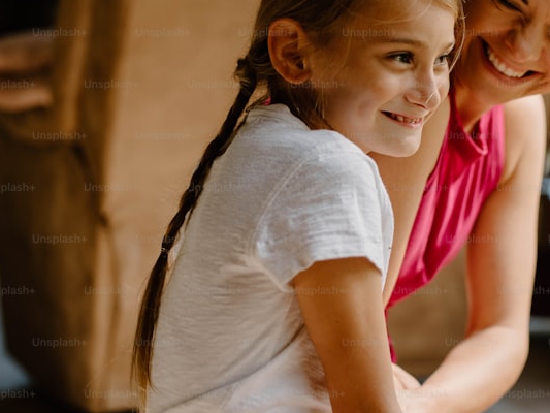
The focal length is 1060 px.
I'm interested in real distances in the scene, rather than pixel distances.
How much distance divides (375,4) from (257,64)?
16 cm

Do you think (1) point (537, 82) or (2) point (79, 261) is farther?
(2) point (79, 261)

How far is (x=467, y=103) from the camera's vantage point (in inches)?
56.2

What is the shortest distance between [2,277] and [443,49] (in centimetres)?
183

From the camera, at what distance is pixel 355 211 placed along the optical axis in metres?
0.95

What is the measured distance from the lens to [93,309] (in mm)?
2208

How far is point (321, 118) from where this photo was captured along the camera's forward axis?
3.54 feet

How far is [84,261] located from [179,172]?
0.88 feet

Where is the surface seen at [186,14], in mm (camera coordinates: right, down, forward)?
(-170, -370, 2072)

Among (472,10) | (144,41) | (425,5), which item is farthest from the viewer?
(144,41)

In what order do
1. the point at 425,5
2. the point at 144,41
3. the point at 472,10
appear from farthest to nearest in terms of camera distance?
the point at 144,41 > the point at 472,10 > the point at 425,5

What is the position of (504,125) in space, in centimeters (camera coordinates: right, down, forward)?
(34, -12, 154)

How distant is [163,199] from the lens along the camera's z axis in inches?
84.6

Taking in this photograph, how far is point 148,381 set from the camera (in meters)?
1.11

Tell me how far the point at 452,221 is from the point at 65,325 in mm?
1061

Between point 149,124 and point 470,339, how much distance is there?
2.86 ft

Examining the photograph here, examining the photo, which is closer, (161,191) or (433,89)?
(433,89)

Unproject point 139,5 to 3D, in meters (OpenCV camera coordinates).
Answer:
(-0.25, -0.38, 2.03)

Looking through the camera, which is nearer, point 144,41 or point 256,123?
point 256,123

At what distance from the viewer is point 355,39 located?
1.04 meters

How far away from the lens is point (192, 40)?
82.5 inches

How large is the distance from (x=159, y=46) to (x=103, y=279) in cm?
49

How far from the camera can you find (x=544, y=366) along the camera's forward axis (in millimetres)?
2795
